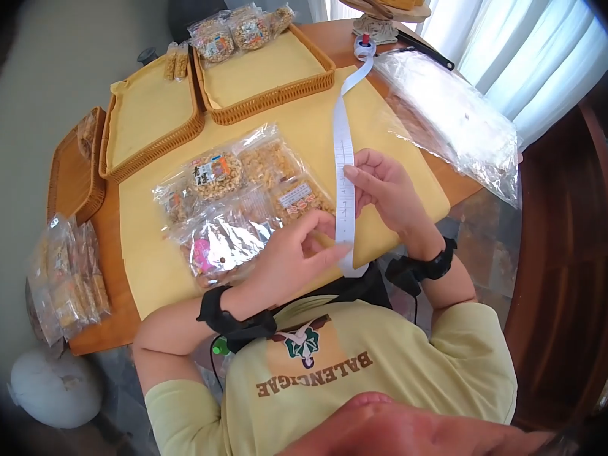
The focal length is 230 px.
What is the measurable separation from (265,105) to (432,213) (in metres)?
0.337

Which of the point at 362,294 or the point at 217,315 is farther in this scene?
the point at 362,294

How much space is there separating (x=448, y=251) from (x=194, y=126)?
1.472 feet

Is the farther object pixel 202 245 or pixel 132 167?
pixel 132 167

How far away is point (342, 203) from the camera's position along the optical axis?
0.811 ft

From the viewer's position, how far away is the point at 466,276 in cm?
27.8

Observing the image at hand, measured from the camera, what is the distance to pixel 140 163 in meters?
0.356

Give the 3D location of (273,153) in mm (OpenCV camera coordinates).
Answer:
(-46, -111, 332)

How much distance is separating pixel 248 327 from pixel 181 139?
0.336m

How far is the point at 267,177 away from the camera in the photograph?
0.329 m

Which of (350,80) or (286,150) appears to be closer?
(286,150)

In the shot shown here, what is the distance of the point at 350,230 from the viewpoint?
9.98 inches

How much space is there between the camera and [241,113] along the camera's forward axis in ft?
1.179

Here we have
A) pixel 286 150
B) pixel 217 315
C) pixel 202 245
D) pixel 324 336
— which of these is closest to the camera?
pixel 217 315

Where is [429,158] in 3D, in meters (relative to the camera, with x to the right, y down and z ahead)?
(0.217, -0.119, 0.346)

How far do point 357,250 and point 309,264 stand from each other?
0.106 meters

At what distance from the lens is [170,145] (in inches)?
14.08

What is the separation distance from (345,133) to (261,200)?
139mm

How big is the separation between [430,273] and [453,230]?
35.19 inches

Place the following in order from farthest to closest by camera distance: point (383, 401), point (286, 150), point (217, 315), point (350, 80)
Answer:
point (350, 80) → point (286, 150) → point (217, 315) → point (383, 401)

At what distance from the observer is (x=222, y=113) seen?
0.344m

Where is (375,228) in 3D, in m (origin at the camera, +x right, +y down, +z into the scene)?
(0.100, 0.001, 0.315)

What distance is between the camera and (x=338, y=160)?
24.6cm
